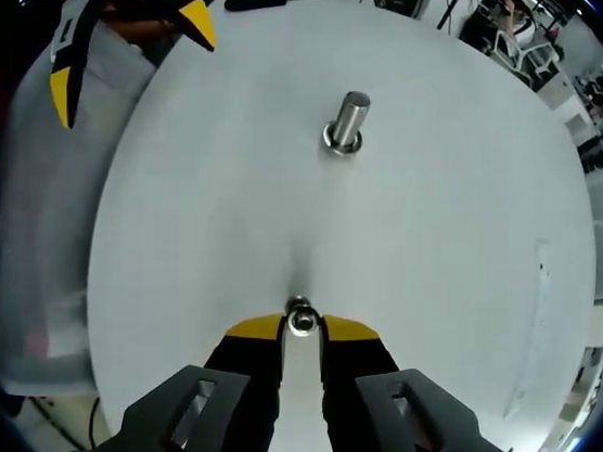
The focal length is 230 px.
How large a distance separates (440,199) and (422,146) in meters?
0.060

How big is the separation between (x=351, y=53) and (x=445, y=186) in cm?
20.5

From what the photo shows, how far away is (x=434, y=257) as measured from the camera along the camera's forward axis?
0.187 m

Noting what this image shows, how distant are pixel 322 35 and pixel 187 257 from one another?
328 mm

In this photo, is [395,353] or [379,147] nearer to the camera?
[395,353]

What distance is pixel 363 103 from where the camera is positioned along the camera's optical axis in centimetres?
13.8

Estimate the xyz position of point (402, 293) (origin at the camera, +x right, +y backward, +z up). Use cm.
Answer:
(8.7, -17.9, -5.8)

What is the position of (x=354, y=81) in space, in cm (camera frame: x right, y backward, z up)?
(6.2, -22.2, 16.4)

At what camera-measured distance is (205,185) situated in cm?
18.6

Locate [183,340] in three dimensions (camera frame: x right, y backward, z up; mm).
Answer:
(-98, -158, -98)

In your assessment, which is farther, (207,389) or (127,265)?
(127,265)

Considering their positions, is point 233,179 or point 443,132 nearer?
point 233,179

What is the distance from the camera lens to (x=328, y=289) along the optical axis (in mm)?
176

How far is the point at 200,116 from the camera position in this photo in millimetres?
201

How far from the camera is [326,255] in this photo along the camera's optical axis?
0.181 m

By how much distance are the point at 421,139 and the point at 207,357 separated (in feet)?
0.966

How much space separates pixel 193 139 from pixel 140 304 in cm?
16.4

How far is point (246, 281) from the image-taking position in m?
0.173

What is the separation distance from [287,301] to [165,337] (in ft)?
0.375

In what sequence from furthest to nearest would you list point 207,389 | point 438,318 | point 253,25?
1. point 253,25
2. point 438,318
3. point 207,389

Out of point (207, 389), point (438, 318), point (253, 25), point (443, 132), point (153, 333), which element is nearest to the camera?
point (207, 389)

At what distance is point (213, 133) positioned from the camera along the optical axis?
0.197 m

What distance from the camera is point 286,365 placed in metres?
0.161
